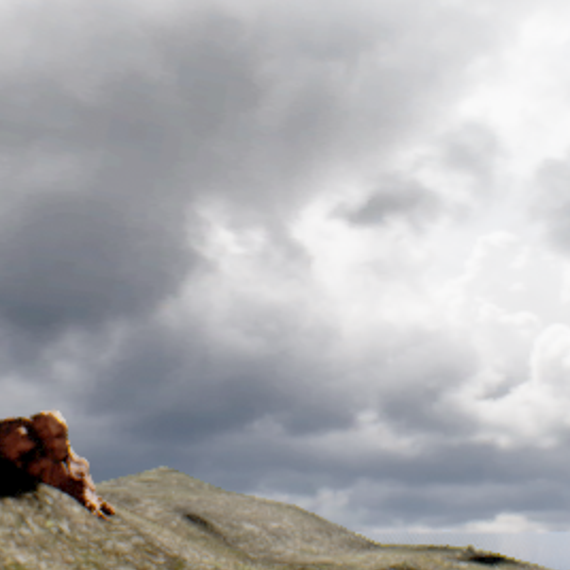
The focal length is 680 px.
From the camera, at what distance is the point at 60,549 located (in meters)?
68.0

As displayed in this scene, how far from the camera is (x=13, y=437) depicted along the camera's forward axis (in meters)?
77.8

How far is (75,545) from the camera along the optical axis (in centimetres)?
6962

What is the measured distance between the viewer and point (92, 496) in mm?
80308

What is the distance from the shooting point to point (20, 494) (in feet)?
239

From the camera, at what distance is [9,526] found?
6820cm

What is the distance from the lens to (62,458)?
79096 millimetres

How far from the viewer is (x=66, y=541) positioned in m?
69.9

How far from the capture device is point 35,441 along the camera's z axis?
78.1 m
